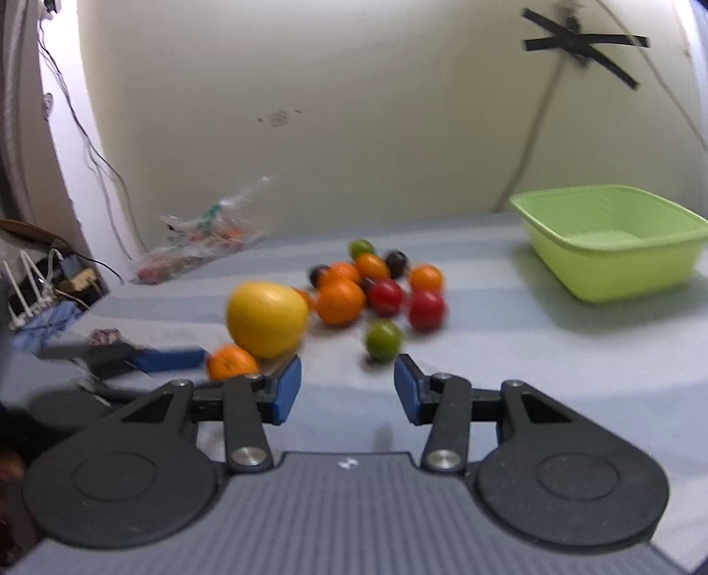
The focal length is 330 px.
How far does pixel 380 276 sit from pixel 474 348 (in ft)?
0.415

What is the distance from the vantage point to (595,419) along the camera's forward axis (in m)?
0.120

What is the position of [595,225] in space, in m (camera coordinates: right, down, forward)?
(0.271, -0.069, 0.284)

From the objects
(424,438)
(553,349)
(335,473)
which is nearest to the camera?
(335,473)

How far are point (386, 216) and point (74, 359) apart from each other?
1.551 feet

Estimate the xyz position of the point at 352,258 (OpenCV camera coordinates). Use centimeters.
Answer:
(0.5, -3.5, 37.6)

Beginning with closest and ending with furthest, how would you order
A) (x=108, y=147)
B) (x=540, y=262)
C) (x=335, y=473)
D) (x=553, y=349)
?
(x=335, y=473)
(x=553, y=349)
(x=540, y=262)
(x=108, y=147)

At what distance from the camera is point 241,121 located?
0.528 meters

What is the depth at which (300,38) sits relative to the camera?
417 millimetres

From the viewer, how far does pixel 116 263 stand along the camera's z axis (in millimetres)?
721

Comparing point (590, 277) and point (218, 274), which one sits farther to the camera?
point (218, 274)

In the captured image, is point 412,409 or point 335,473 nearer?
point 335,473

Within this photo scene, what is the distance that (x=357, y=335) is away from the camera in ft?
0.837

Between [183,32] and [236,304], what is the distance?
0.626 metres

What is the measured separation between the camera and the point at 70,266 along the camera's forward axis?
0.637 m

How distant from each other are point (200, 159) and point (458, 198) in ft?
1.646

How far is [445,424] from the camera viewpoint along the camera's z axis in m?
0.070

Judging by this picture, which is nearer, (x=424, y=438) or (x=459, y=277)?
(x=424, y=438)

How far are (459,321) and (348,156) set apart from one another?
1.197 ft

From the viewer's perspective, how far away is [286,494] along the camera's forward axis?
0.158 feet

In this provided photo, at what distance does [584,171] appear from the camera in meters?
0.371

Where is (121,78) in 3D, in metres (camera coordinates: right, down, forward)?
(-0.560, -0.522, 0.548)

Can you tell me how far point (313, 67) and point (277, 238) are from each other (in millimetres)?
320
